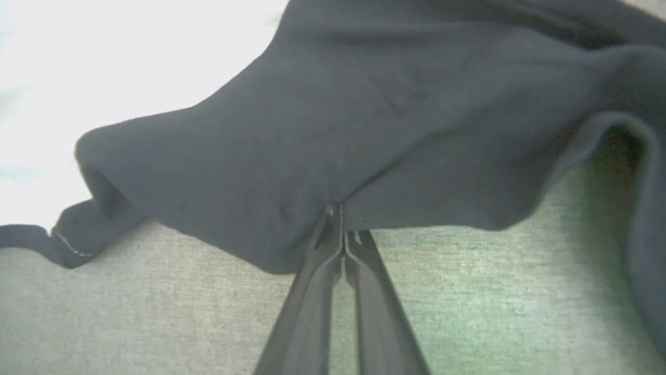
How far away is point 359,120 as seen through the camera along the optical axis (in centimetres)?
10.5

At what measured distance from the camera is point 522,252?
0.09 metres

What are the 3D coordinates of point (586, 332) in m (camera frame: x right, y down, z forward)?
(0.084, 0.047, 0.079)

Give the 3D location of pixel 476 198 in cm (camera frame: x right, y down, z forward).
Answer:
(5.3, 0.4, 9.3)

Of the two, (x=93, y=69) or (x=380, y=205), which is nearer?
(x=380, y=205)

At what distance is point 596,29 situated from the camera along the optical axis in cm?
8.8

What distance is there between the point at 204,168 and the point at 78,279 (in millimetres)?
99

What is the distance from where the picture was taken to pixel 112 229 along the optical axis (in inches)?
4.83

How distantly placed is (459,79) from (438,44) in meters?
0.02

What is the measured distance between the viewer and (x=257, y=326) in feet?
0.35

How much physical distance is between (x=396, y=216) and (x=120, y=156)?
130mm

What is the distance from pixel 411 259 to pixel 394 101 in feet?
0.20

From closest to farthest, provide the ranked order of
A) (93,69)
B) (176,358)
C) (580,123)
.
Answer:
(580,123) → (176,358) → (93,69)

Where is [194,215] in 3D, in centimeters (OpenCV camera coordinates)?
(-6.2, 1.3, 11.6)

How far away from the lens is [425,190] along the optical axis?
9.7cm

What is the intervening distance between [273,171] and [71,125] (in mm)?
137

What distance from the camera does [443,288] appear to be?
9.2 centimetres

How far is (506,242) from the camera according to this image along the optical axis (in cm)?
8.8

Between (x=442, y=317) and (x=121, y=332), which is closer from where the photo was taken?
(x=442, y=317)

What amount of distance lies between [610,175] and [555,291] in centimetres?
4.5

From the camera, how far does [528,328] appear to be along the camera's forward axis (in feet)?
0.28

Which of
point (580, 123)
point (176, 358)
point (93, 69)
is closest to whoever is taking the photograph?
point (580, 123)

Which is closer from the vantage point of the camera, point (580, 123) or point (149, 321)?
point (580, 123)
